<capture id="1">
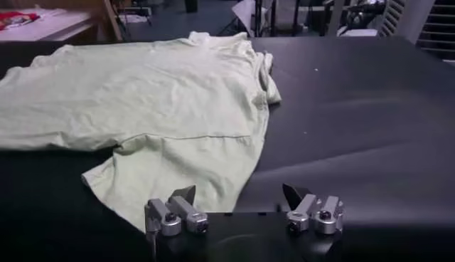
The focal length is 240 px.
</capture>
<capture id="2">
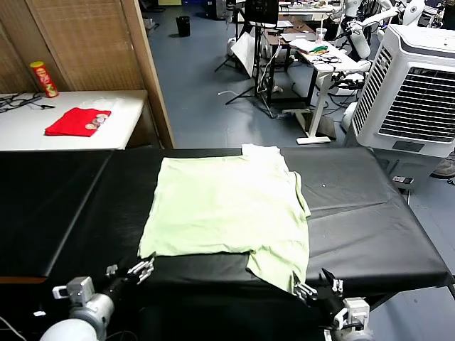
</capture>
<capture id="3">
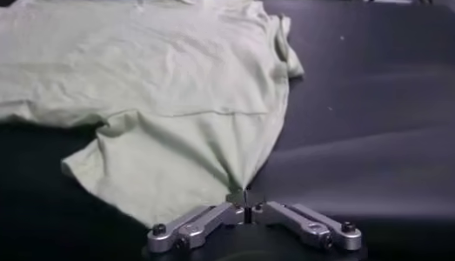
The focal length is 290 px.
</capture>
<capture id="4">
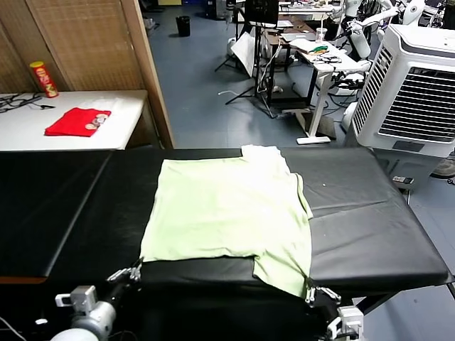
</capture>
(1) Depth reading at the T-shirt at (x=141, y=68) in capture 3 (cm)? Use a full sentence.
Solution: The distance from the camera to the T-shirt at (x=141, y=68) in capture 3 is 38.7 cm.
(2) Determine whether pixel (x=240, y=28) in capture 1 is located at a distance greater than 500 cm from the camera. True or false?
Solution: False
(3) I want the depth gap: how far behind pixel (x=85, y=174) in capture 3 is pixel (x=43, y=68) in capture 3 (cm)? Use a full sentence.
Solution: The extra depth of pixel (x=43, y=68) in capture 3 over pixel (x=85, y=174) in capture 3 is 13.7 cm.
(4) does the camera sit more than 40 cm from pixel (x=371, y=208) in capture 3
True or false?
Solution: False
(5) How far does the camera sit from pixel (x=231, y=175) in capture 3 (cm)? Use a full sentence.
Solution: Looking through the camera, pixel (x=231, y=175) in capture 3 is about 25.2 cm away.
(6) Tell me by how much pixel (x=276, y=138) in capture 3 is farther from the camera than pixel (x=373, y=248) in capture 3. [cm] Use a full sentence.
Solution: Seen from the camera, pixel (x=276, y=138) in capture 3 lies further off than pixel (x=373, y=248) in capture 3 by about 7.5 cm.
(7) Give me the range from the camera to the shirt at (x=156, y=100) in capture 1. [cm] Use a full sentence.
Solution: The distance from the camera to the shirt at (x=156, y=100) in capture 1 comes out to 40.1 cm.
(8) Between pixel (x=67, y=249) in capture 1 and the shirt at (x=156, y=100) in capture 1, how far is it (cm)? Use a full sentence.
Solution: As the crow flies, the shirt at (x=156, y=100) in capture 1 to pixel (x=67, y=249) in capture 1 is 24.9 cm.
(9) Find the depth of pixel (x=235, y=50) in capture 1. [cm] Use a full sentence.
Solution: In camera coordinates, pixel (x=235, y=50) in capture 1 has a depth of 56.8 cm.
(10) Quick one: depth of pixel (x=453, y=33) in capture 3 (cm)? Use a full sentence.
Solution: The range from the camera to pixel (x=453, y=33) in capture 3 is 50.6 cm.
